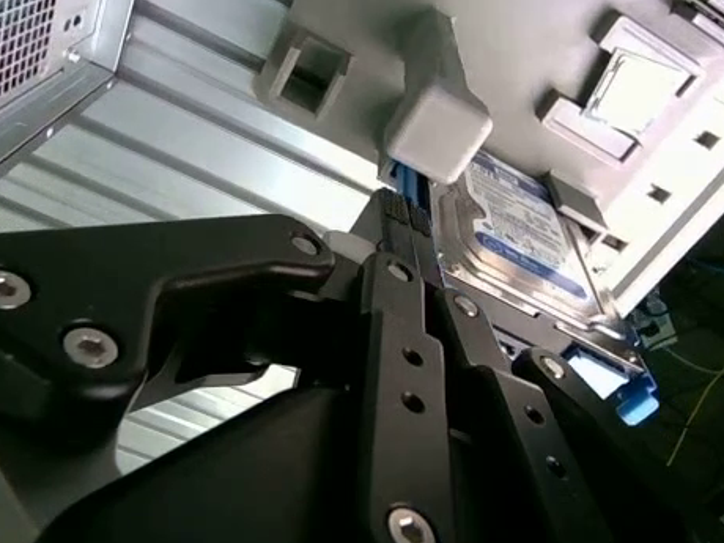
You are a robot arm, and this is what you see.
How far does the camera sit from pixel 646,95?
Pixel 646,95 lies at roughly 0.324 meters from the camera.
Say the depth of pixel 521,328.
Pixel 521,328 sits 0.242 meters from the camera.
Range to pixel 79,266?
Seen from the camera, pixel 79,266 lies at a depth of 0.082 meters.
Which has the lower depth value, pixel 444,532 or pixel 578,405?
Of pixel 444,532 and pixel 578,405, nearest the camera position is pixel 444,532.
